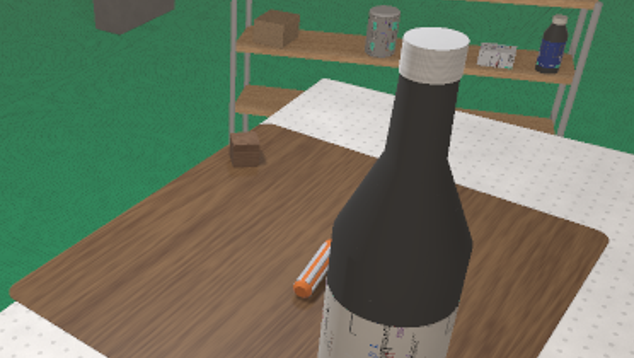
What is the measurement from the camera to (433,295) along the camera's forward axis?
424 millimetres

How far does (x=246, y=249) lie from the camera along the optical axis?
0.729 m

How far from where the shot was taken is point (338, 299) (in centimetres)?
44.4

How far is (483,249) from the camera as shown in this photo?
2.498 ft

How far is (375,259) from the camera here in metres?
0.414

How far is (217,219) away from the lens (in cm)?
77.0

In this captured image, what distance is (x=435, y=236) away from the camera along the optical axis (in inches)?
16.23

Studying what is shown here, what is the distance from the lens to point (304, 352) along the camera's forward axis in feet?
2.026

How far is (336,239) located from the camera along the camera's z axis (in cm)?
43.4
